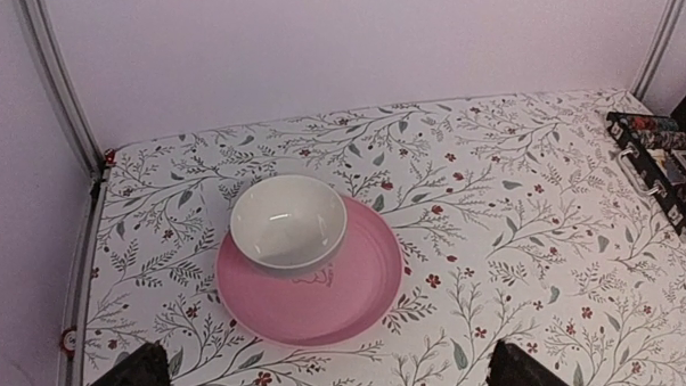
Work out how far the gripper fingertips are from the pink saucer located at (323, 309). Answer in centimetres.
30.0

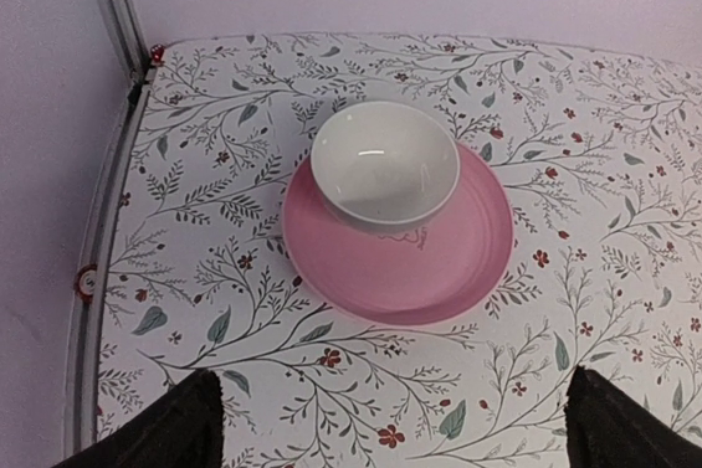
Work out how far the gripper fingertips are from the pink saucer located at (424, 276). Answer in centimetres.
25.6

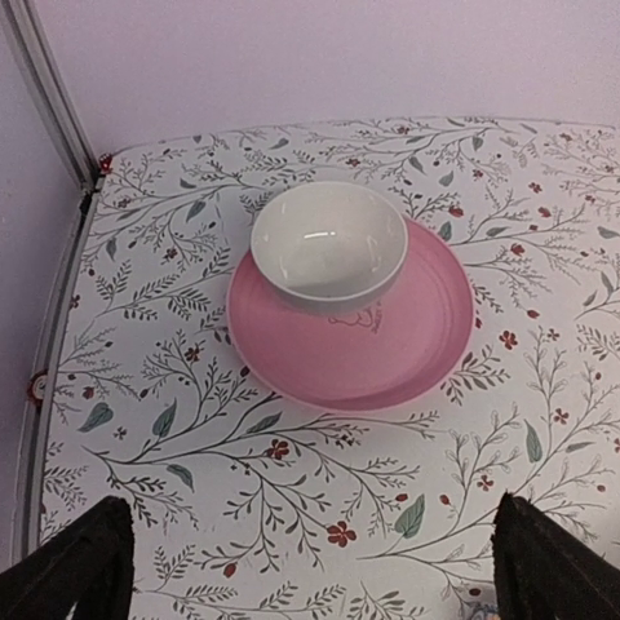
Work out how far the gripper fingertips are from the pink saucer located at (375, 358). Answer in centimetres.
25.0

